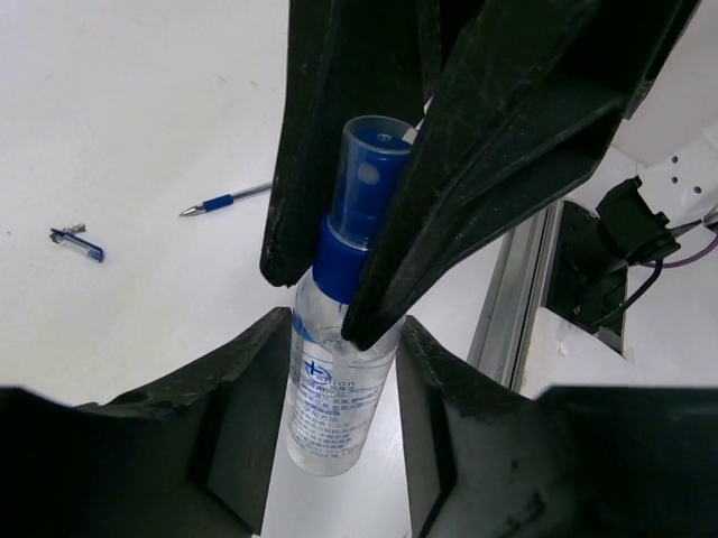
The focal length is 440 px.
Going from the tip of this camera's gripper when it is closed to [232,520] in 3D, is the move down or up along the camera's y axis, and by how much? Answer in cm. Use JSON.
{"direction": "down", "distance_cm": 3.0}

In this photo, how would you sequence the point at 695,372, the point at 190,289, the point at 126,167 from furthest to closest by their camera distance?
1. the point at 695,372
2. the point at 126,167
3. the point at 190,289

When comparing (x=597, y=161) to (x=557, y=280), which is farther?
(x=557, y=280)

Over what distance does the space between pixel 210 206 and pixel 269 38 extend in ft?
0.98

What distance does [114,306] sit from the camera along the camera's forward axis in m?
0.37

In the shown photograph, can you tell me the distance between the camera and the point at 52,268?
0.36 metres

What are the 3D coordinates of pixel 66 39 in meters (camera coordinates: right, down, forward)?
(-0.321, -0.256, 0.479)

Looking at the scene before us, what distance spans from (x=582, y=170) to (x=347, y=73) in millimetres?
65

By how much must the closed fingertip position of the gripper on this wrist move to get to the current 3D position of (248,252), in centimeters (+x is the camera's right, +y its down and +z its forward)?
(-10.2, -3.6, 28.1)

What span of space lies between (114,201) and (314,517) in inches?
12.99

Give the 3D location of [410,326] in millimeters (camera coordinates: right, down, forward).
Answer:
(15, 16, 128)

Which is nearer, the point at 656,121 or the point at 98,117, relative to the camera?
the point at 98,117

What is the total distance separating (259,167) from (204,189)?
0.07m

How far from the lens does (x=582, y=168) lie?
112mm

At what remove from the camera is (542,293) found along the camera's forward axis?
0.53 meters

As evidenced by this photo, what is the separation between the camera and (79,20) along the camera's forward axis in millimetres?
497

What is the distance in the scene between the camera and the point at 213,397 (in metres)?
0.08

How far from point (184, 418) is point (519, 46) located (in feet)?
0.24

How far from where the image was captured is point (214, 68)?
0.53 meters

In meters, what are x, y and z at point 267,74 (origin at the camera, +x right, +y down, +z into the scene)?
(-0.117, -0.253, 0.559)

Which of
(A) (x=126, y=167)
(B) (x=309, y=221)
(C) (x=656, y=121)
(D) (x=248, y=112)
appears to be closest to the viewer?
(B) (x=309, y=221)

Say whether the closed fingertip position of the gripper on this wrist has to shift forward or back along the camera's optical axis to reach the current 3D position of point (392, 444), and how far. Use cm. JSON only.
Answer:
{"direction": "forward", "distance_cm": 24.1}

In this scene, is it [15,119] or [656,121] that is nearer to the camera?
[15,119]

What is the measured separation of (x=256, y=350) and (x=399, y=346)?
1.55 inches

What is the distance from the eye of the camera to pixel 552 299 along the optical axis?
1.731 feet

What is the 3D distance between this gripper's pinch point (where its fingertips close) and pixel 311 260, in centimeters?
3.9

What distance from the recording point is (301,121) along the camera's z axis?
91 mm
